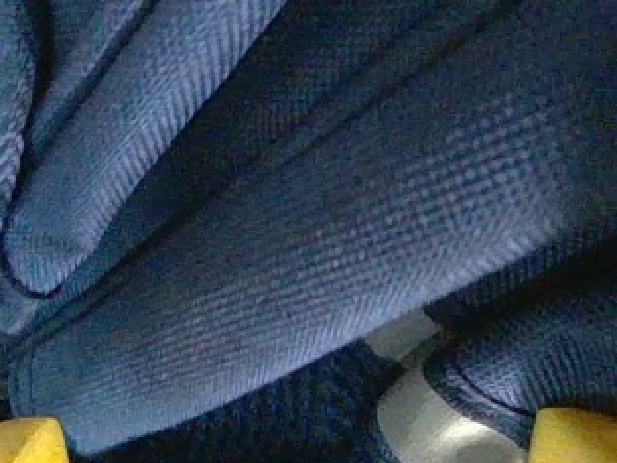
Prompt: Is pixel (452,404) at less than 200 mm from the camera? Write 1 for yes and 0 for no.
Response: 1

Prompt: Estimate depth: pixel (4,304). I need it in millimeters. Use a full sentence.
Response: The estimated depth of pixel (4,304) from the camera is 122 mm.

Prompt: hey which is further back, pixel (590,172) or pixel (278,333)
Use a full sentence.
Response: Given pixel (590,172) and pixel (278,333), the farther one from the lens is pixel (278,333).

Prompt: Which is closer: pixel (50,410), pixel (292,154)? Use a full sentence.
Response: Between pixel (50,410) and pixel (292,154), the one that comes first in depth is pixel (292,154).

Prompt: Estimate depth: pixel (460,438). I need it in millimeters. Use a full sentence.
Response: The distance from the camera to pixel (460,438) comes out to 99 mm.

